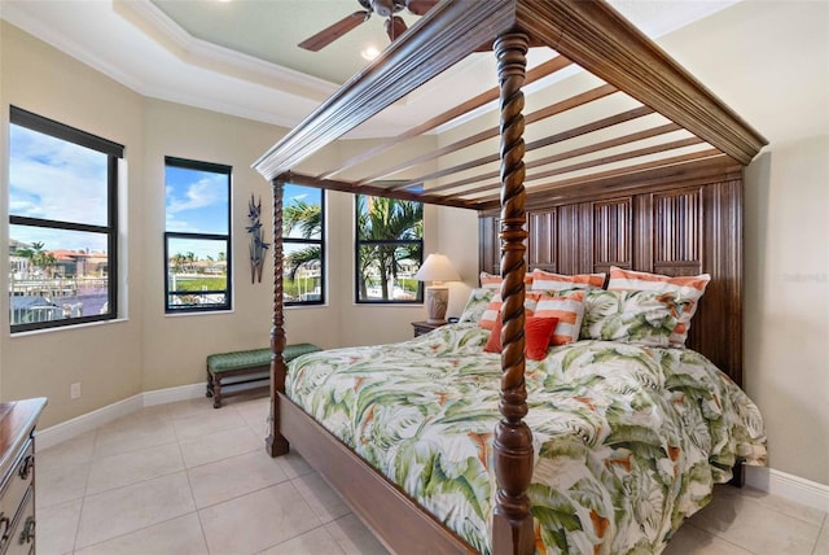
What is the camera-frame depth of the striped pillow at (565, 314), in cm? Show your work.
Opposite edges: (559, 295), (559, 345)
Physical size across the line of sight ~ 30.1 cm
Size in the image = 345 - 295 = 50 px
Focal length ~ 390 px
Distance = focal length * physical size / size in the image = 390 * 30.1 / 50 = 234.8 cm
